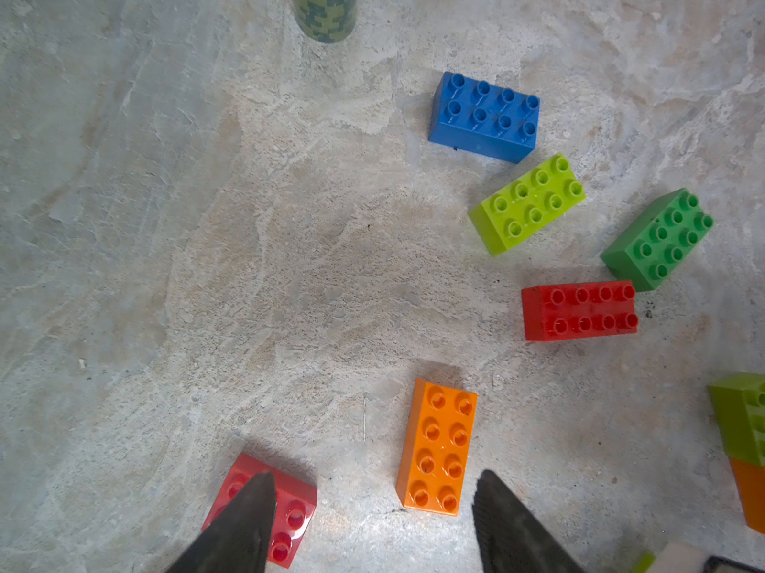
[request] Would you say the orange brick @ x=439, y=447 is left or right of the gripper?
[reply] Right.
[request] Would you say the red brick @ x=295, y=500 is left or right of the gripper?
[reply] Left.
[request] Need depth of the red brick @ x=295, y=500 from the camera.
[reply] 16 cm.
[request] How far must I push the gripper forward so the fingertips line up with the orange brick @ x=439, y=447?
[reply] Something like 6 cm.
[request] Relative to the claw's center line in the wrist camera, how far up or down is the red brick @ x=295, y=500?
[reply] A correction of 7 cm down.
